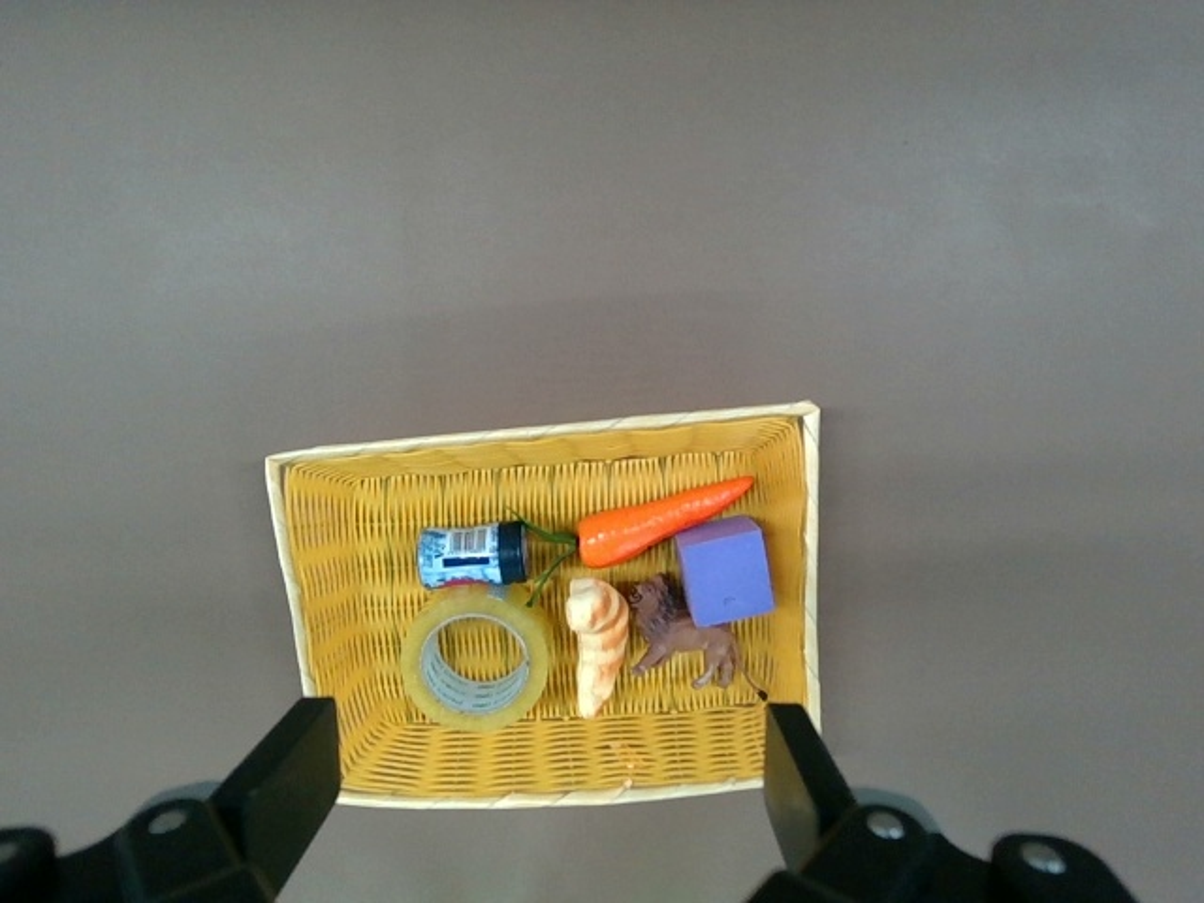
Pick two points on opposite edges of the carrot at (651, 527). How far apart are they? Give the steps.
Actual size ≈ 11.5 cm
Edge pixels: (578, 546), (724, 509)
Size in pixels = √((724 - 578)² + (546 - 509)²) = 151 px
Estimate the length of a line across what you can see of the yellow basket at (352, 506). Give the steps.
Actual size ≈ 28.7 cm
Edge pixels: (541, 428), (574, 804)
Size in pixels = √((574 - 541)² + (804 - 428)²) = 377 px
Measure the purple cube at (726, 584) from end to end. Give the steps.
Actual size ≈ 7.4 cm
Edge pixels: (716, 520), (733, 620)
Size in pixels = √((733 - 716)² + (620 - 520)²) = 101 px
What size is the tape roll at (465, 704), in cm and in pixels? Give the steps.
Actual size ≈ 11.0 cm
Edge pixels: (401, 657), (548, 657)
Size in pixels = 548 - 401 = 147 px
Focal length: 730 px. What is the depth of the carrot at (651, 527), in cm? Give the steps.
Depth = focal length · actual size / size in pixels = 730 · 11.5 / 151 = 55.6 cm
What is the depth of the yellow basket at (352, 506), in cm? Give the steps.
Depth = focal length · actual size / size in pixels = 730 · 28.7 / 377 = 55.6 cm
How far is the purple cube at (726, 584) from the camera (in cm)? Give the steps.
Depth = focal length · actual size / size in pixels = 730 · 7.4 / 101 = 53.5 cm
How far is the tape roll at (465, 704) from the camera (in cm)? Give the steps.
Depth = focal length · actual size / size in pixels = 730 · 11.0 / 147 = 54.6 cm
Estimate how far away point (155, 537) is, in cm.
58.1
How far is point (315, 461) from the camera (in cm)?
51.7
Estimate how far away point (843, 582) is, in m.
0.584
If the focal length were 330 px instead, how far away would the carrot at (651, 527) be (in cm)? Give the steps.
Depth = focal length · actual size / size in pixels = 330 · 11.5 / 151 = 25.1 cm
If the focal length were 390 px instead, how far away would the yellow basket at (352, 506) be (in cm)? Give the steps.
Depth = focal length · actual size / size in pixels = 390 · 28.7 / 377 = 29.7 cm
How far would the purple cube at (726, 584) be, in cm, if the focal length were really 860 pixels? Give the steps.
Depth = focal length · actual size / size in pixels = 860 · 7.4 / 101 = 63.0 cm
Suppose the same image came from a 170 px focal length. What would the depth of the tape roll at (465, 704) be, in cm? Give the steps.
Depth = focal length · actual size / size in pixels = 170 · 11.0 / 147 = 12.7 cm
